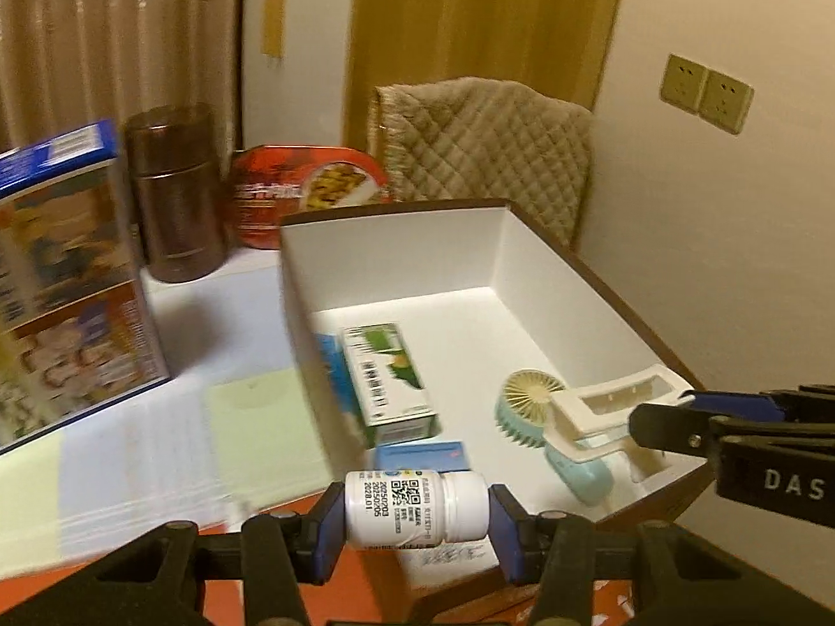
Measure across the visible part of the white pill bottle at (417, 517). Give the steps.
Real size ≈ 2.3 cm
Endpoints: (417, 470), (417, 547)
Size in the image = 547 − 470 = 77 px
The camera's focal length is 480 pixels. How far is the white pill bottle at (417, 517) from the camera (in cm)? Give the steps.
Depth = focal length × real size / size in the image = 480 × 2.3 / 77 = 14.3 cm
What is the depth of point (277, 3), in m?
0.681
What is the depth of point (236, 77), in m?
1.078
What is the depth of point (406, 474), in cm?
14.4
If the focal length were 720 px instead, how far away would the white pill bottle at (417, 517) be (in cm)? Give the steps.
Depth = focal length × real size / size in the image = 720 × 2.3 / 77 = 21.5 cm
